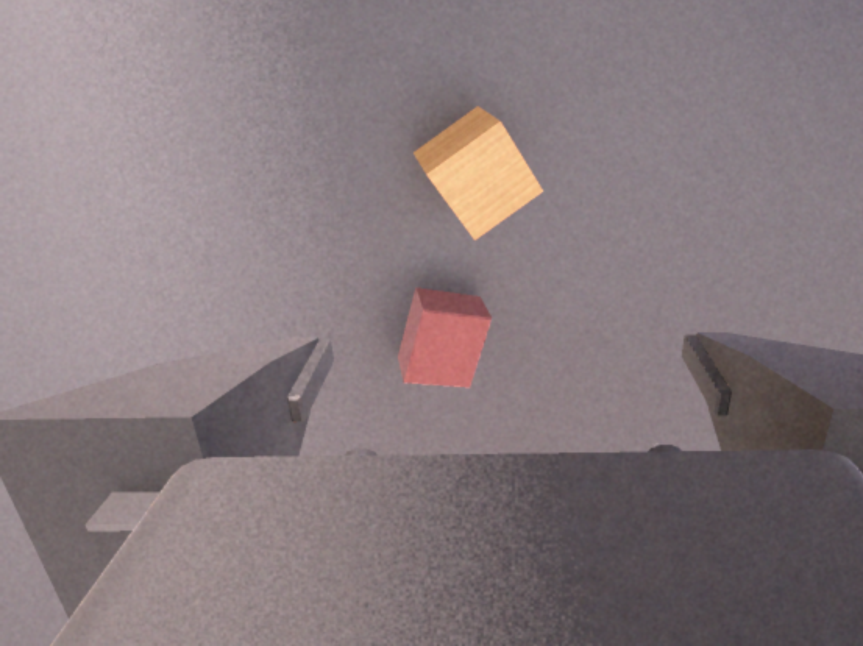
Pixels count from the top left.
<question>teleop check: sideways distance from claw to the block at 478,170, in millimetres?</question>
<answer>Left by 13 millimetres</answer>
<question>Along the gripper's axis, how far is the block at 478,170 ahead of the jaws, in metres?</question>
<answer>About 0.198 metres</answer>
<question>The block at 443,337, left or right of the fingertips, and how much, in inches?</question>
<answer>Left by 1.4 inches</answer>
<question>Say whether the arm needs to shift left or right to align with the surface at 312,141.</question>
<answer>Left</answer>
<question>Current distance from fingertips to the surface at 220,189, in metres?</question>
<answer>About 0.260 metres</answer>
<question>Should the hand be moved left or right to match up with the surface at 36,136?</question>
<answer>Left</answer>
